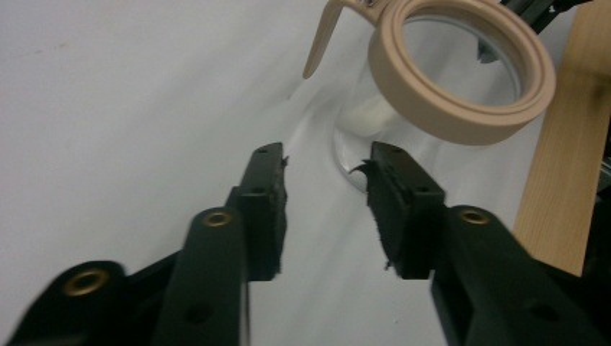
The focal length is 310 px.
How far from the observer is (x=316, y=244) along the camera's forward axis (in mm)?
184

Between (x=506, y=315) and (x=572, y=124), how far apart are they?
0.299m

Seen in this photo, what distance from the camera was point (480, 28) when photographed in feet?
0.503

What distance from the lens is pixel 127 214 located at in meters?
0.172

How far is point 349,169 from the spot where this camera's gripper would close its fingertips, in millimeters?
103

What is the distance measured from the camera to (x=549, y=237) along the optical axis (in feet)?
0.703

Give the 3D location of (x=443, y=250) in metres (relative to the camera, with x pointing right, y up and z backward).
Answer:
(0.033, -0.018, -0.075)

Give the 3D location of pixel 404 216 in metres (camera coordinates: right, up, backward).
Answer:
(0.025, -0.011, -0.079)

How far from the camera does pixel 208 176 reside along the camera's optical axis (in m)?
0.189

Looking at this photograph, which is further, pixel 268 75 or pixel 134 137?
pixel 268 75

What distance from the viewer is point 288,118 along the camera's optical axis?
216mm

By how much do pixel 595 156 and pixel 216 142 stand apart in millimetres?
300

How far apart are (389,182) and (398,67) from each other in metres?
0.058

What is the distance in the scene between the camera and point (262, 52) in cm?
23.6

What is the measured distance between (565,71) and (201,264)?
371 millimetres

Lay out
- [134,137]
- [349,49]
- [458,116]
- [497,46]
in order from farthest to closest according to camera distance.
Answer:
1. [349,49]
2. [134,137]
3. [497,46]
4. [458,116]

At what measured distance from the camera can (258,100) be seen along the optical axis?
218 mm

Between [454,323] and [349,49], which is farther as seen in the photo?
[349,49]

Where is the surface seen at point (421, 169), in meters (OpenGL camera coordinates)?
(0.033, 0.001, -0.090)

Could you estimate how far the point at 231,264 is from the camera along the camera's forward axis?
2.42 inches

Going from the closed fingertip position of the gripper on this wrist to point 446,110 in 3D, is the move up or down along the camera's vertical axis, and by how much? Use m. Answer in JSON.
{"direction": "up", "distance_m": 0.019}

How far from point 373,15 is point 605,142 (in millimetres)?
262

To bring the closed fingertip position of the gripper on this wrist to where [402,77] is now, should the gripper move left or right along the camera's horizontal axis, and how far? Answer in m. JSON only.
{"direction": "right", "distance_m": 0.033}

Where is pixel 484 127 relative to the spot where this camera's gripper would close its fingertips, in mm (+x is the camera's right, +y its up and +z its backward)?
(65, 13, -14)

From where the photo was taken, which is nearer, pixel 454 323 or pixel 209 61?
pixel 454 323

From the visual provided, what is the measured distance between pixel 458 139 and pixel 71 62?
237 mm

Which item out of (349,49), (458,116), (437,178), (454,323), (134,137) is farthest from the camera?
(349,49)
